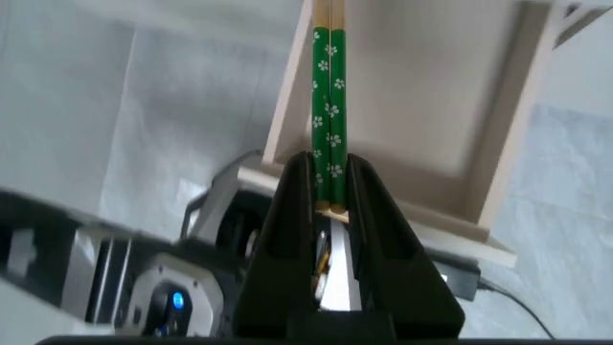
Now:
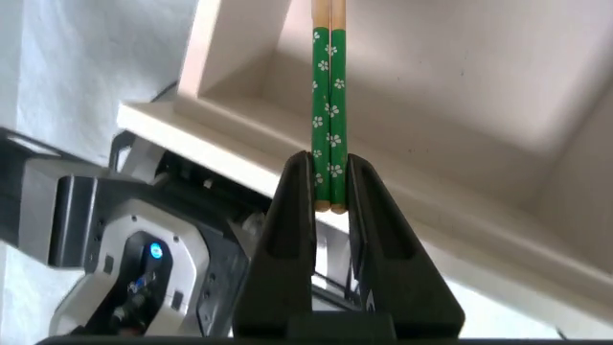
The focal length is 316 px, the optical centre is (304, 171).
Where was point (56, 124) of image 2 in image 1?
[130, 205]
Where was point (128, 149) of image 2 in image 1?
[198, 211]
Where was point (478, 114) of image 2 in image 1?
[420, 159]
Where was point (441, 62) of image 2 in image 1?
[395, 134]
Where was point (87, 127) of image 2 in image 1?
[154, 205]
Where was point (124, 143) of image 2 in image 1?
[197, 205]
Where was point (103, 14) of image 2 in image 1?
[171, 123]
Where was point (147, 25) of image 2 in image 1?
[203, 126]
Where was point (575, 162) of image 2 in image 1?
[471, 177]
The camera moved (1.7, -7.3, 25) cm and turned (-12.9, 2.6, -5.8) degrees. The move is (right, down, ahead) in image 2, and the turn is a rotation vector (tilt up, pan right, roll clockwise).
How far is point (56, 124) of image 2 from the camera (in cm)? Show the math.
Match in image 1: (130, 205)
Lens distortion: small
With the camera's turn undone = (130, 205) rotated by (12.9, -2.6, 5.8) degrees = (110, 114)
Shift in x = 110 − 56 = 54 px
Pixels from centre = 110 − 304 = -194 px
Depth = (focal length × move right − pixels from centre × move ahead) ÷ shift = (316 × 1.7 − (-194) × 25) ÷ 54 = (537.2 − (-4850)) ÷ 54 = 5387.2 ÷ 54 = 99.8 cm
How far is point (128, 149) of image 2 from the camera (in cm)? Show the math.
Match in image 1: (198, 211)
Lens distortion: small
With the camera's turn undone = (198, 211) rotated by (12.9, -2.6, 5.8) degrees = (182, 128)
Shift in x = 182 − 128 = 54 px
Pixels from centre = 182 − 304 = -122 px
Depth = (focal length × move right − pixels from centre × move ahead) ÷ shift = (316 × 1.7 − (-122) × 25) ÷ 54 = (537.2 − (-3050)) ÷ 54 = 3587.2 ÷ 54 = 66.4 cm
